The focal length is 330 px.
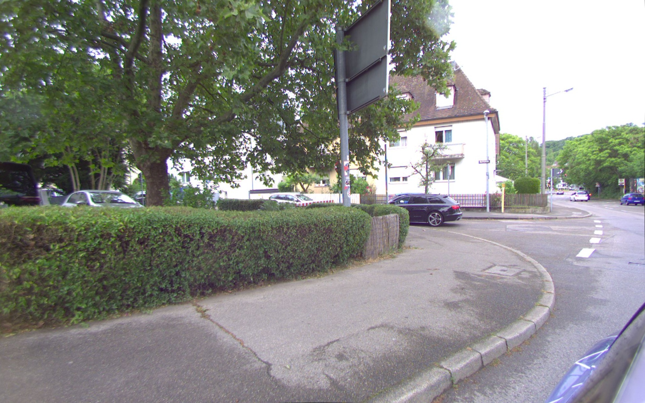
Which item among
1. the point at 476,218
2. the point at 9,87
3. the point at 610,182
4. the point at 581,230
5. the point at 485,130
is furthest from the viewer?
the point at 610,182

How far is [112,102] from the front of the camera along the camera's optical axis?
255 inches

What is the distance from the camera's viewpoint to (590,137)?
2479 inches

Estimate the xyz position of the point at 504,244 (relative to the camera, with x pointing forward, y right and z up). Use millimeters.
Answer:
(9206, 5147, -1247)

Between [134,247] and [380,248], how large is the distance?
4936 mm

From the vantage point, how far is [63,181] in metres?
20.6

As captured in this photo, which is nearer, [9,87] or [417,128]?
[9,87]

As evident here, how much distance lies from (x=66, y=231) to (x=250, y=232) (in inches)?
76.7

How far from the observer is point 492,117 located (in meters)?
24.4

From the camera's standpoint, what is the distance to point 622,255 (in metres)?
8.14

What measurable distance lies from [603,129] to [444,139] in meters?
49.3

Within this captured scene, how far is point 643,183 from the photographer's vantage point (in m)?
50.5

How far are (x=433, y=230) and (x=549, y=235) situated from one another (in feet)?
13.0

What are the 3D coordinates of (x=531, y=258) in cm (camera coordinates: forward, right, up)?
(736, 470, -129)

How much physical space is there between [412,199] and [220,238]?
512 inches

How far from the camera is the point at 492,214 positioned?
19217 millimetres

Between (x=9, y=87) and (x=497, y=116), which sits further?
(x=497, y=116)

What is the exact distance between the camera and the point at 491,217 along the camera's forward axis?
18972 millimetres

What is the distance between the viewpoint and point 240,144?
11818 millimetres

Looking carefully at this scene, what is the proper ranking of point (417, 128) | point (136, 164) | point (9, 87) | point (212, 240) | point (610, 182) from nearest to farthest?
point (212, 240) → point (9, 87) → point (136, 164) → point (417, 128) → point (610, 182)

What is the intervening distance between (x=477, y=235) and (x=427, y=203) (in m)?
4.64

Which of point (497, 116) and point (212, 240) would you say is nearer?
point (212, 240)

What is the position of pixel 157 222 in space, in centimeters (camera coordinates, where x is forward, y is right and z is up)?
(362, -174, -26)
